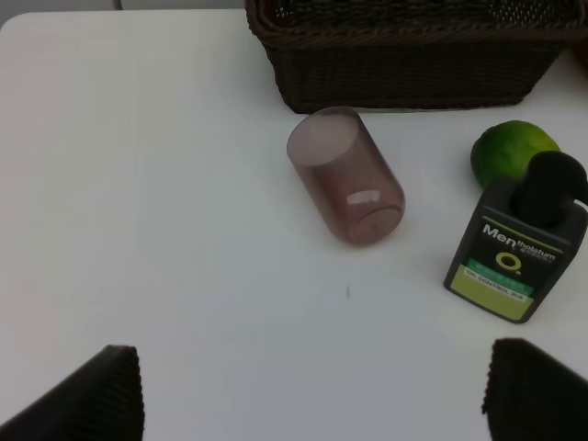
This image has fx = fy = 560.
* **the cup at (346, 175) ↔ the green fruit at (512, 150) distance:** 13.8 centimetres
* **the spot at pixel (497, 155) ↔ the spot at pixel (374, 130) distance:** 12.0 centimetres
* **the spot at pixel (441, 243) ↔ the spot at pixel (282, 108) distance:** 20.2 centimetres
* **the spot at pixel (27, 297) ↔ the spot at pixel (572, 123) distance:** 49.5 centimetres
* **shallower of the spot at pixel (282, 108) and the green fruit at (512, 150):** the green fruit at (512, 150)
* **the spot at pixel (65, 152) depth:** 49.8 centimetres
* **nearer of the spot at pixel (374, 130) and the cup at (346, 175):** the cup at (346, 175)
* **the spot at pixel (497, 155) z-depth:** 44.7 centimetres
